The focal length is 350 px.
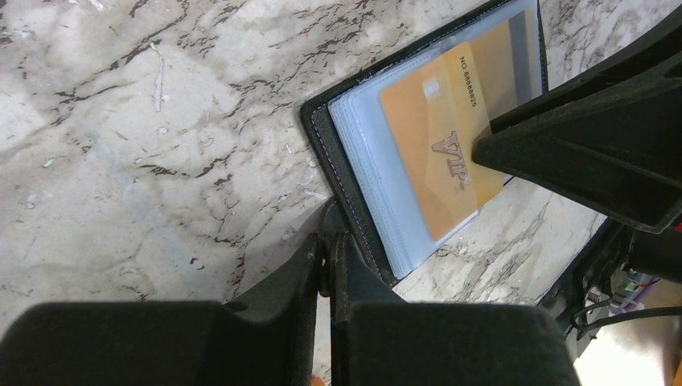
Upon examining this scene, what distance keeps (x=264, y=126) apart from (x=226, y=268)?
0.06m

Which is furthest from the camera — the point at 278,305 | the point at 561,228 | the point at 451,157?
the point at 561,228

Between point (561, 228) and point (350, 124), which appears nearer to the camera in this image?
point (350, 124)

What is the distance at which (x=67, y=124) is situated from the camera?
0.10 metres

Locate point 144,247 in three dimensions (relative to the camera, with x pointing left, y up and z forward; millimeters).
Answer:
(67, -17, 116)

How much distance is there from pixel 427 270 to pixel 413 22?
129 mm

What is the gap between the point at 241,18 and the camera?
118 millimetres

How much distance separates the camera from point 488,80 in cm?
18.2

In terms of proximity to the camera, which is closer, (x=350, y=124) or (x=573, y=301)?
(x=350, y=124)

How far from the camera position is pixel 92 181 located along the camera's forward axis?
0.10 meters

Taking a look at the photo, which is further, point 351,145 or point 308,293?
point 351,145

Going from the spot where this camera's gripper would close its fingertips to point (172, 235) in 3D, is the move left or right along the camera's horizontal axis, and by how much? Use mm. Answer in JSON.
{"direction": "left", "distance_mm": 52}

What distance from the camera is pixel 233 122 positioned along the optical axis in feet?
0.41

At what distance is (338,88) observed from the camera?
141 millimetres

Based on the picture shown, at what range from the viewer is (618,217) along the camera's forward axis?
0.495 feet

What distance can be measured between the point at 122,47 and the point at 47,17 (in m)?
0.02

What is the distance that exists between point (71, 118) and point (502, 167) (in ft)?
0.57

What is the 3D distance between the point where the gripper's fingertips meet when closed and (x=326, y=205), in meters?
0.01

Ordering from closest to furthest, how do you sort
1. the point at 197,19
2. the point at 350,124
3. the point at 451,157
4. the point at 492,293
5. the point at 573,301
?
the point at 197,19 < the point at 350,124 < the point at 451,157 < the point at 492,293 < the point at 573,301

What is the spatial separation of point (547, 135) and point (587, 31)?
0.14 meters

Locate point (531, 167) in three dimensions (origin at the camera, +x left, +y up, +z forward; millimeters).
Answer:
(-90, 14, 167)

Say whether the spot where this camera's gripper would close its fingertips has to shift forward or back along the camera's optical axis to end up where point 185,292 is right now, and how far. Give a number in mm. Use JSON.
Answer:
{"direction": "back", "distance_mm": 22}

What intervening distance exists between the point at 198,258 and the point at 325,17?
10.3 cm

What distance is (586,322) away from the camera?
1.096 ft

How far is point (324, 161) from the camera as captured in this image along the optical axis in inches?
5.65

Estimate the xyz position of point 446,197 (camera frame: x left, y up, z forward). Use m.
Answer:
(-0.052, 0.000, 0.178)

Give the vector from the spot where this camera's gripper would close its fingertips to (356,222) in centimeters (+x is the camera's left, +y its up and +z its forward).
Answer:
(-1.3, 0.7, 0.8)
